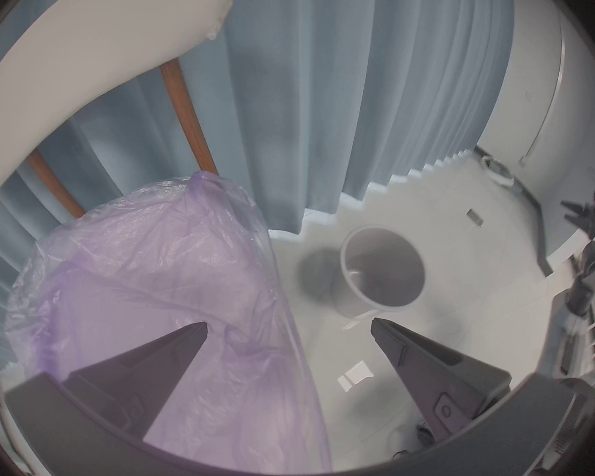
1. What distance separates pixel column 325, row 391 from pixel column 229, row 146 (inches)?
approx. 27.6 inches
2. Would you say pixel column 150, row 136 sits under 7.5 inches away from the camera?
no
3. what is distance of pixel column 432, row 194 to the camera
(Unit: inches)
approx. 35.3 inches
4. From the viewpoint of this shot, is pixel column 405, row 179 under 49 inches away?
yes
